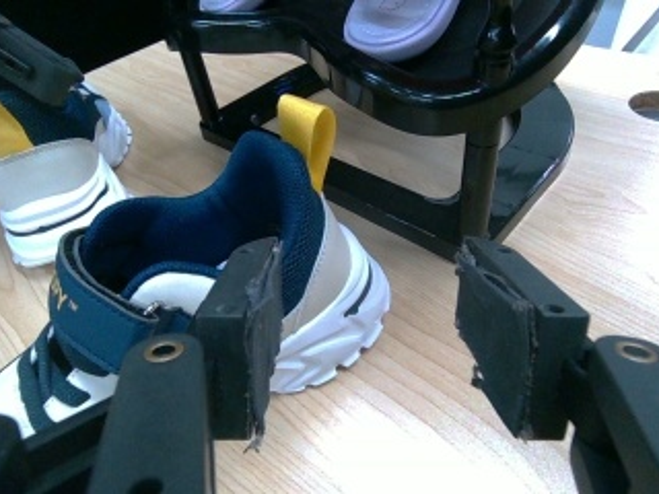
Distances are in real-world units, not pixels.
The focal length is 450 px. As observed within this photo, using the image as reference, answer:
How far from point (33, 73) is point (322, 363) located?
224 millimetres

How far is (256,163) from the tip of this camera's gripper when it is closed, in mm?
89

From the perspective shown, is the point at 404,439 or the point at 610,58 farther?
the point at 610,58

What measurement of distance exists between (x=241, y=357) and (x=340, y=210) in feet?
0.760

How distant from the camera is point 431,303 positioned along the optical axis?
0.782 ft

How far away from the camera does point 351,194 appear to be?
0.294 metres

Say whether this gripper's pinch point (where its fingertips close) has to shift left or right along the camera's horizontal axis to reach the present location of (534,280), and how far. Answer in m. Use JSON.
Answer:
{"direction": "right", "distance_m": 0.028}

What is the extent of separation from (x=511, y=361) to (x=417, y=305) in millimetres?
162

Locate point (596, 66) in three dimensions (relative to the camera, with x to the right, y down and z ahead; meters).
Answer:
(0.237, -0.160, 0.393)

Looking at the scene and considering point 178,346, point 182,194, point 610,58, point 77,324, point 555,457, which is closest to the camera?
point 178,346

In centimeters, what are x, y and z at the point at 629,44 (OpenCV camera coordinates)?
(108.2, -73.3, 159.5)

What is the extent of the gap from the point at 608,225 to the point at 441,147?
126 millimetres

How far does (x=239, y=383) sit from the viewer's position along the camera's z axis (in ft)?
0.244

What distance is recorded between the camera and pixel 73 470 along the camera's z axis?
6.1cm

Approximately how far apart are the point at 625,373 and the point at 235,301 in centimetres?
6.0

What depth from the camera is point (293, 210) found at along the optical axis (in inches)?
6.68

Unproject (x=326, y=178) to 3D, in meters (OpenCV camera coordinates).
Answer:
(-0.002, -0.048, 0.309)

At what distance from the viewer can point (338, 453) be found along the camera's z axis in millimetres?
190

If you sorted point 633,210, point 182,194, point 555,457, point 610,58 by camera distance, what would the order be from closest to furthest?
point 555,457
point 633,210
point 182,194
point 610,58

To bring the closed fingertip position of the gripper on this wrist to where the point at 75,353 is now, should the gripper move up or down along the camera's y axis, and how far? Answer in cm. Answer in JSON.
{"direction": "down", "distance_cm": 2.9}

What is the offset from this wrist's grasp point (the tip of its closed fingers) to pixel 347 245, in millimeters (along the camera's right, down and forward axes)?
(-1, -7, 97)

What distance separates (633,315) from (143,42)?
2.155 ft

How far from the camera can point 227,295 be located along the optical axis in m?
0.079

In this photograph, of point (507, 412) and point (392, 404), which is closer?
point (507, 412)

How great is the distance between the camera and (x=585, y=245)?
253 mm

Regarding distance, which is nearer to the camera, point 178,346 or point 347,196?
point 178,346

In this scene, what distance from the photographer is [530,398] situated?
0.246 feet
